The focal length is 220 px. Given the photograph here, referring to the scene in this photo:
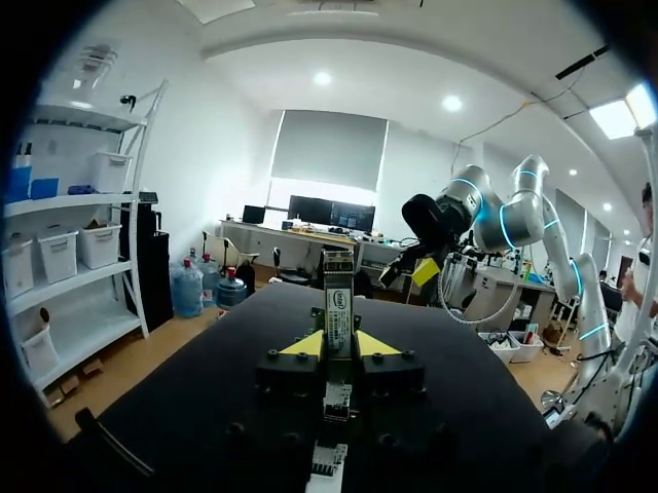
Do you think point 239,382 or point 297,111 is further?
point 297,111

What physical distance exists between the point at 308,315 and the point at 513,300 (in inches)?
78.83

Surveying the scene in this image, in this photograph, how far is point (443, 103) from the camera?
6.022 ft

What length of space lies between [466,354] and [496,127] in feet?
9.270

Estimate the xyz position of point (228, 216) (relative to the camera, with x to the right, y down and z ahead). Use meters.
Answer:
(-1.513, -0.479, 2.665)

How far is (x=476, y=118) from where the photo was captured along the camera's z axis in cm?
186.5

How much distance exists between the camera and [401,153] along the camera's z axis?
2802 mm

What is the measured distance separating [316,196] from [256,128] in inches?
57.68

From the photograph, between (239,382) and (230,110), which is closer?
(239,382)

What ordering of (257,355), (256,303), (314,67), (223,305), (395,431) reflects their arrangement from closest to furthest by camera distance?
(395,431) → (257,355) → (256,303) → (223,305) → (314,67)

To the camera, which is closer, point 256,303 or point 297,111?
point 256,303

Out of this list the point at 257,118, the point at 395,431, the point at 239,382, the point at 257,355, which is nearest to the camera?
the point at 395,431

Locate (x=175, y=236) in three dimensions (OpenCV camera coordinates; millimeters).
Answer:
(-1705, -150, 1776)

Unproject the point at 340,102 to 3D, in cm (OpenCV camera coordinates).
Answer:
(2.1, -201.7, 242.7)

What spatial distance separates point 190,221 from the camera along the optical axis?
6.506 ft

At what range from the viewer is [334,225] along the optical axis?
2.887 metres

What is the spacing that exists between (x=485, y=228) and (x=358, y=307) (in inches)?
16.74

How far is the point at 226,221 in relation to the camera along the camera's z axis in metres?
2.474

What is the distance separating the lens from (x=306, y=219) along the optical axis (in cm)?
285.3

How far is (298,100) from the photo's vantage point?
2.473 metres

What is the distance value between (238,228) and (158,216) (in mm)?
1718

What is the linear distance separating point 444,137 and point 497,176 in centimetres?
99.8

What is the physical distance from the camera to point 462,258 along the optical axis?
2.167m
